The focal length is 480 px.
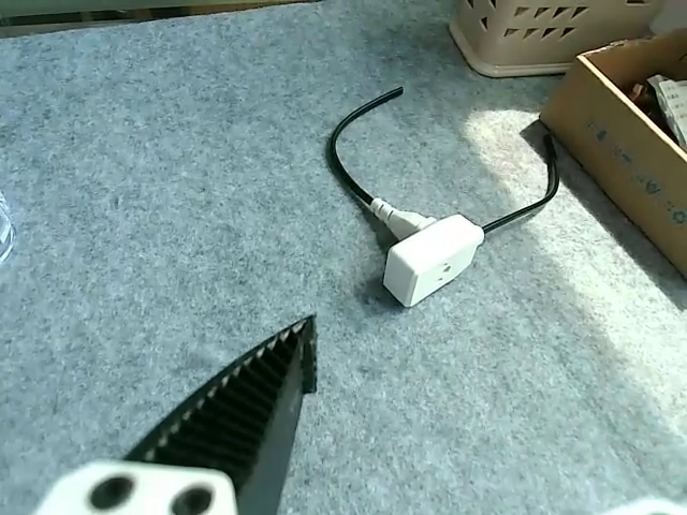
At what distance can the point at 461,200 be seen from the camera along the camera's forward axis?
287 mm

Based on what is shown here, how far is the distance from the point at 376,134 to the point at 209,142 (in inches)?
3.97

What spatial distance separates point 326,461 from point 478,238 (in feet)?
0.41

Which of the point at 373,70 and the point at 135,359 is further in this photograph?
the point at 373,70

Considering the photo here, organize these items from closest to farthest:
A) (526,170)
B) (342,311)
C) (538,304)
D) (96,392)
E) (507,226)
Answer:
1. (96,392)
2. (342,311)
3. (538,304)
4. (507,226)
5. (526,170)

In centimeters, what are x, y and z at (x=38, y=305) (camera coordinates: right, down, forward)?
(-12.8, 2.0, 20.3)

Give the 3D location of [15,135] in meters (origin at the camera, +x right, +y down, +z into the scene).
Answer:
(-0.166, -0.062, 0.246)

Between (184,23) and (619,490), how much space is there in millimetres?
359

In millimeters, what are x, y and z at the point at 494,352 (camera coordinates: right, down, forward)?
(74, 46, 237)

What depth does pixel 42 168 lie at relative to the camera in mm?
239

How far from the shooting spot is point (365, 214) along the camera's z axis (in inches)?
10.51

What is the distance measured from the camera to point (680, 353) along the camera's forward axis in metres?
0.26

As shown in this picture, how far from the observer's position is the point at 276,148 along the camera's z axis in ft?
0.91

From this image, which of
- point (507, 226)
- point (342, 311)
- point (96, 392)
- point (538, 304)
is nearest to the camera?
point (96, 392)

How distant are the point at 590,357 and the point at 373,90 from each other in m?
0.21

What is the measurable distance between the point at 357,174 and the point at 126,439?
0.581ft

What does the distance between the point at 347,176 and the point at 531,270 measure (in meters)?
0.12

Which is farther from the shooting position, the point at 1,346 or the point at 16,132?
the point at 16,132

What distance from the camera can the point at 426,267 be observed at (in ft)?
0.73

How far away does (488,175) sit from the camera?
0.30m

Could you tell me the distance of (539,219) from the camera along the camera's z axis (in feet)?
0.96

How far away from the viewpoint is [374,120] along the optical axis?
0.31m

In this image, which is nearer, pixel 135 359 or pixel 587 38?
pixel 135 359
